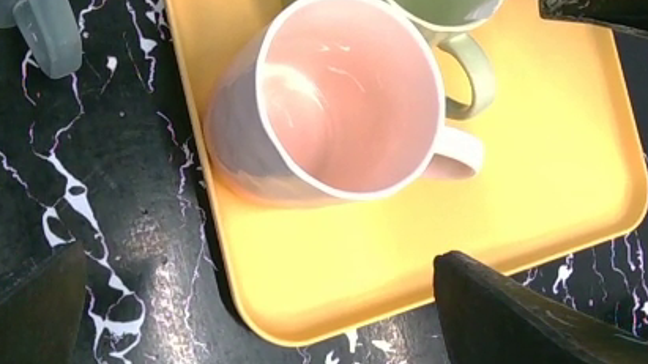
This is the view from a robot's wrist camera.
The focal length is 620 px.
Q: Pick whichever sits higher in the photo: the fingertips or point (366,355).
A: The fingertips.
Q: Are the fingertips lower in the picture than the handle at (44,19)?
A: Yep.
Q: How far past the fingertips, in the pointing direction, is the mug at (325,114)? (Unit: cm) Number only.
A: 16.2
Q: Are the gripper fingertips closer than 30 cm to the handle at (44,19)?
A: Yep.
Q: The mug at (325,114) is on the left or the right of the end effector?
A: right
